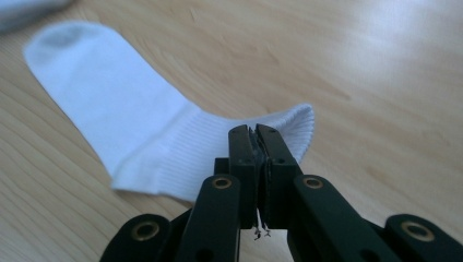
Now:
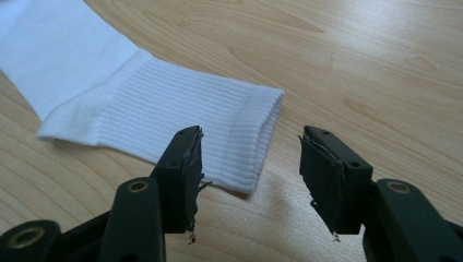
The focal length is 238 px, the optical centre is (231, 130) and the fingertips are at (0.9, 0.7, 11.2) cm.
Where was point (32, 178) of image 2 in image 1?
[96, 222]
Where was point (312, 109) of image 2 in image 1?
[339, 175]
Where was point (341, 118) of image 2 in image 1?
[363, 185]
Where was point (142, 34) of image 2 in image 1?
[188, 87]
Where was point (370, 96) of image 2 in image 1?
[390, 165]
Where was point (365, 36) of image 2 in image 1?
[388, 108]
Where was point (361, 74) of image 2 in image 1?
[383, 143]
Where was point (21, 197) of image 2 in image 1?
[86, 238]
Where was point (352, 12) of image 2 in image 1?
[376, 81]
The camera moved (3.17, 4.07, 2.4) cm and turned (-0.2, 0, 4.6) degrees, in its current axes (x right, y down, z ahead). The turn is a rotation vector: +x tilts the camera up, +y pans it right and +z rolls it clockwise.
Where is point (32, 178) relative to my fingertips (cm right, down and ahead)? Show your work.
Match in image 1: (96, 222)
Lens distortion: small
Without the rotation = (96, 222) rotated by (0.2, 0, -4.6) degrees = (104, 232)
Disparity in x = 104 - 32 = 72 px
Pixels from centre = 104 - 231 = -127 px
Depth = (focal length * move right - pixels from centre * move ahead) / disparity = (238 * 3.17 - (-127) * 2.4) / 72 = (754.46 - (-304.8)) / 72 = 1059.26 / 72 = 14.7 cm
Right of the camera = (x - centre x) * depth / focal length = (32 - 231) * 14.7 / 238 = -12.3 cm
Down from the camera = (y - centre y) * depth / focal length = (178 - 130) * 14.7 / 238 = 3.0 cm
Offset = (right, down, depth) - fingertips = (-12.3, 3.0, 14.7) - (0.9, 0.7, 11.2) = (-13.2, 2.3, 3.5) cm
Between the fingers? no
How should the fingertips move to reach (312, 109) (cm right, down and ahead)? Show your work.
Match in image 1: (339, 175)
Lens distortion: small
Without the rotation = (339, 175) rotated by (0.2, 0, -4.6) degrees = (342, 165)
Disparity in y = 165 - 109 = 56 px
Pixels from centre = 165 - 130 = 35 px
Depth = (focal length * move down - pixels from centre * move ahead) / disparity = (238 * 4.07 - 35 * 2.4) / 56 = (968.66 - 84) / 56 = 884.66 / 56 = 15.8 cm
Right of the camera = (x - centre x) * depth / focal length = (312 - 231) * 15.8 / 238 = 5.4 cm
Down from the camera = (y - centre y) * depth / focal length = (109 - 130) * 15.8 / 238 = -1.4 cm
Offset = (right, down, depth) - fingertips = (5.4, -1.4, 15.8) - (0.9, 0.7, 11.2) = (4.5, -2.1, 4.6) cm
Between the fingers? no
